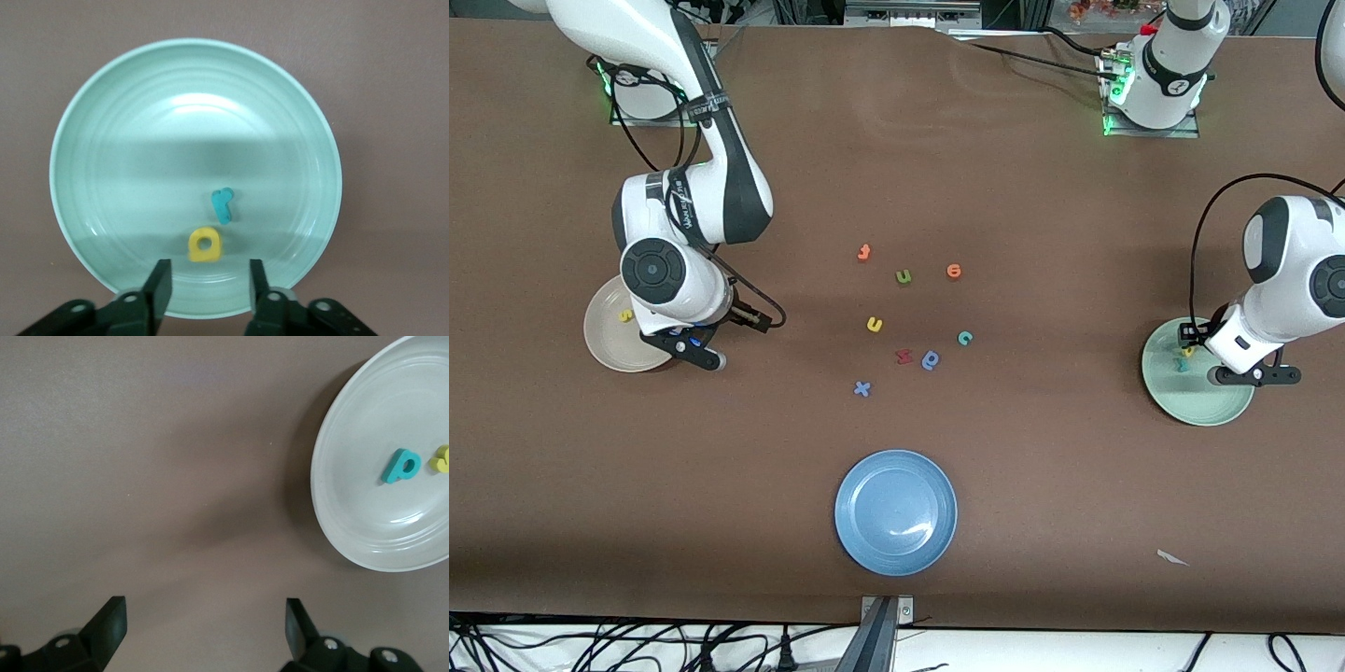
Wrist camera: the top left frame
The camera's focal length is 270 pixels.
- I need to know whether the pale green plate located at (174, 139) is less than 50 mm from the hand's fingertips. Answer yes or no.
- No.
